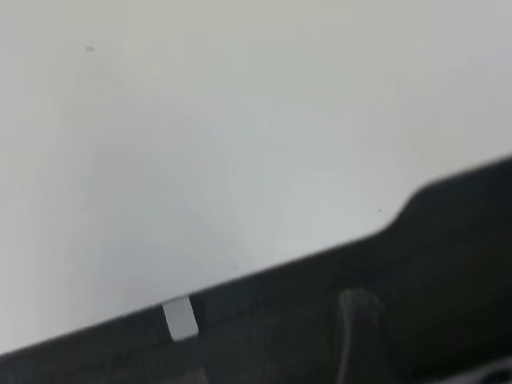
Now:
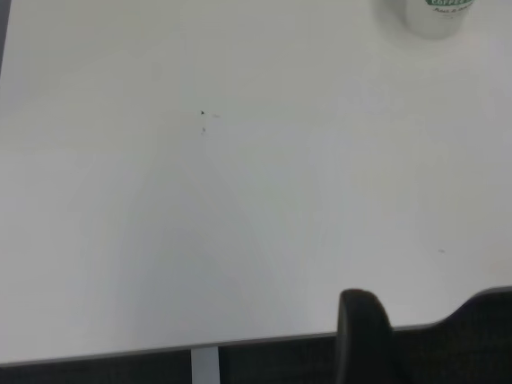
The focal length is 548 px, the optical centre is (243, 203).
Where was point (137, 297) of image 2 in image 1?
[70, 273]
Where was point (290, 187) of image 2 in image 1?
[206, 120]
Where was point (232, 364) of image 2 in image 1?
hidden
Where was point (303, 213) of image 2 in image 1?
[226, 146]
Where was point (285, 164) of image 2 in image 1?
[196, 95]
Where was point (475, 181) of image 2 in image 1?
[395, 73]
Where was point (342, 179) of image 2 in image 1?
[260, 99]
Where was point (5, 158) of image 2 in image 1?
out of view
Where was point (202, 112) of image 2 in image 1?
[90, 52]
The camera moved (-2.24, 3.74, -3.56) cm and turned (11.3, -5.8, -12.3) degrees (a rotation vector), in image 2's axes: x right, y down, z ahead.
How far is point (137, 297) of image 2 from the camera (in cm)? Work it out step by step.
In image 1: (70, 273)
Lens distortion: small
Without the rotation = (70, 273) rotated by (-11.3, 5.8, 12.3) degrees = (101, 349)
Shift in y = 349 - 297 = 52 px
Pixels from centre = 349 - 203 = 146 px
Depth = (focal length * move down - pixels from centre * move ahead) / shift = (548 * 3.74 - 146 * (-3.56)) / 52 = (2049.52 - (-519.76)) / 52 = 2569.28 / 52 = 49.4 cm
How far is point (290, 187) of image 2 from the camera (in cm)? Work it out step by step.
In image 1: (206, 120)
Lens distortion: small
Without the rotation = (206, 120) rotated by (-11.3, 5.8, 12.3) degrees = (268, 228)
Shift in y = 228 - 187 = 41 px
Pixels from centre = 228 - 203 = 25 px
Depth = (focal length * move down - pixels from centre * move ahead) / shift = (548 * 3.74 - 25 * (-3.56)) / 41 = (2049.52 - (-89)) / 41 = 2138.52 / 41 = 52.2 cm
